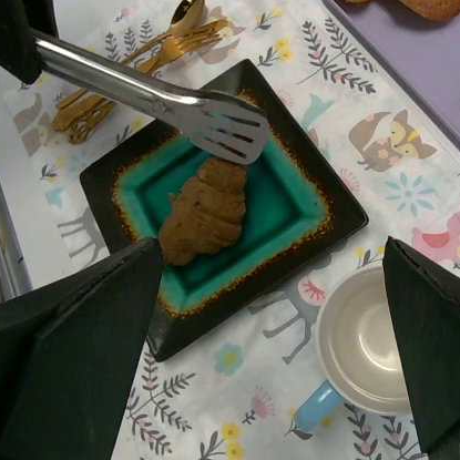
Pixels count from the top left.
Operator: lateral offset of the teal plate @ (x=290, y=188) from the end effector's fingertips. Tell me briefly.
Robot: For the teal plate @ (x=290, y=188): 0.2 inches right.
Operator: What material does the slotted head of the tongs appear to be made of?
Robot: Shiny metal
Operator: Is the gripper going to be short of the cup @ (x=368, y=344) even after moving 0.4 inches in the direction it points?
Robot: Yes
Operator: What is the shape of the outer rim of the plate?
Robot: Square
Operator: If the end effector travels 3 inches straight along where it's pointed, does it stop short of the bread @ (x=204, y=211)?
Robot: Yes
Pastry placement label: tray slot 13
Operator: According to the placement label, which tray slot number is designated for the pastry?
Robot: Slot 13
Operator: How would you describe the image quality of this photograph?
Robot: The image is slightly soft and grainy, but the main objects are clearly discernible.
